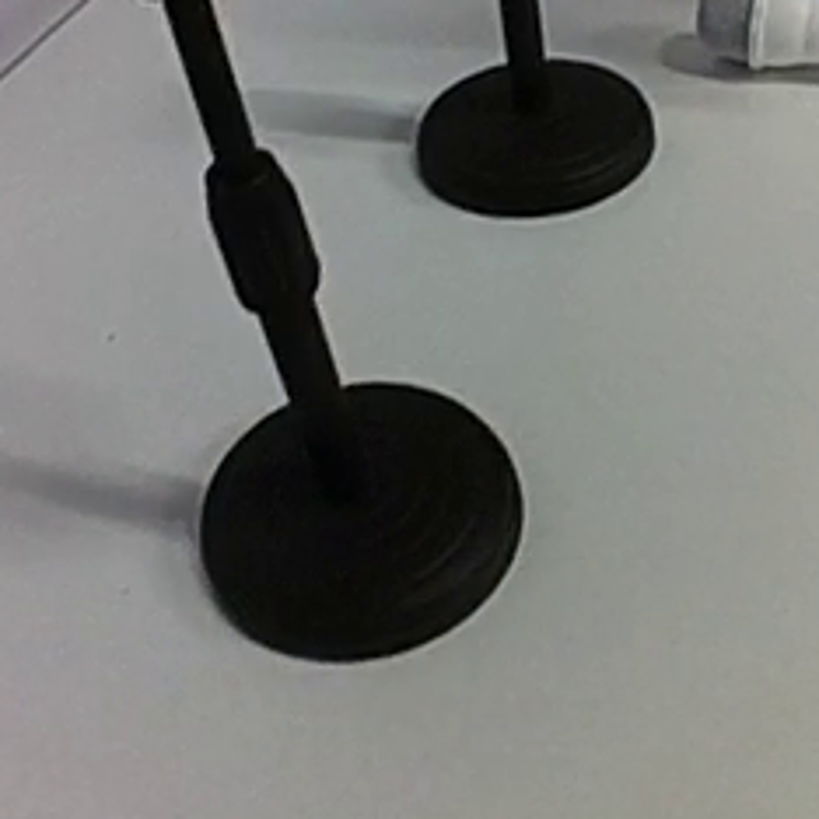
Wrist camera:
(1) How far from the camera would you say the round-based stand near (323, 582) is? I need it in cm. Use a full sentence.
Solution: In this image, the depth of the round-based stand near (323, 582) is roughly 36 centimeters.
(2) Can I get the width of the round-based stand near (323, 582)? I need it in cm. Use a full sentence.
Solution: The breadth of the round-based stand near (323, 582) is about 11 centimeters.
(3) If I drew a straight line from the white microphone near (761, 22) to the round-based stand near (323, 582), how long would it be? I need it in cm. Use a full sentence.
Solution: A string stretched from the white microphone near (761, 22) to the round-based stand near (323, 582) would measure 34 centimeters.
